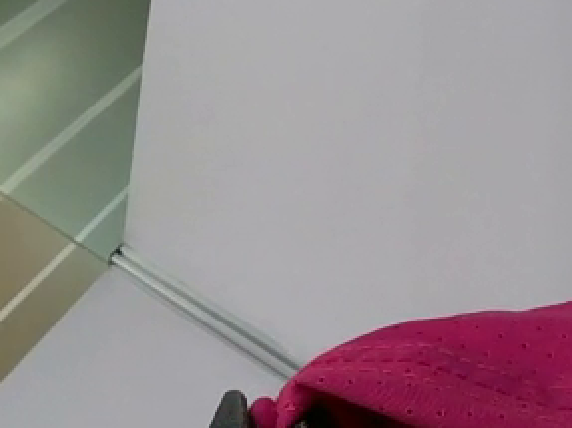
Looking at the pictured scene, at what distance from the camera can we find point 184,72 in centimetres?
81.8

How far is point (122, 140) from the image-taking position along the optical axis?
1105 mm

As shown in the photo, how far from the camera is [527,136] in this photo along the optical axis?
0.667 m

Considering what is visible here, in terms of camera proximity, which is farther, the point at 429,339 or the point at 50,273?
the point at 50,273

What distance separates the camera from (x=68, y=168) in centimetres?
120.1

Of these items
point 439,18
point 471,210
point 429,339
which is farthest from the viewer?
point 471,210

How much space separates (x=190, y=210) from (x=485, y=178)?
38.7cm

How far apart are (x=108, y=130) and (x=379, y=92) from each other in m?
0.513

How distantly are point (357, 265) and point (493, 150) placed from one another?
23.8 centimetres

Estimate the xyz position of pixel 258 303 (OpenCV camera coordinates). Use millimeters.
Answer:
(-36, 118, 1016)

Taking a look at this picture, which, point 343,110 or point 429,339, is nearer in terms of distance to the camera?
point 429,339

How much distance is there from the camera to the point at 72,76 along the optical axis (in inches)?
42.15

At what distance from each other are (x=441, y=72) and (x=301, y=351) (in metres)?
0.489

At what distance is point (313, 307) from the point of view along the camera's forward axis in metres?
0.962

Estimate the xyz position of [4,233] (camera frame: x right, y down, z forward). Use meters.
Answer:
(-0.432, 0.032, 1.204)

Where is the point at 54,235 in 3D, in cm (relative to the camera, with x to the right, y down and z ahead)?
(-35.8, 3.6, 121.4)

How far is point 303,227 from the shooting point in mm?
877

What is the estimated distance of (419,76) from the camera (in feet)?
2.233

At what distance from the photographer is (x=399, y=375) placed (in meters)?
0.126

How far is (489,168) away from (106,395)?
0.566m

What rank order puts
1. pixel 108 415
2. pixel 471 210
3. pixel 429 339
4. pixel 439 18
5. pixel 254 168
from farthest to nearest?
pixel 108 415
pixel 254 168
pixel 471 210
pixel 439 18
pixel 429 339

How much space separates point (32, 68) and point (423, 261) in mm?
613

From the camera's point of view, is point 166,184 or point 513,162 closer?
point 513,162
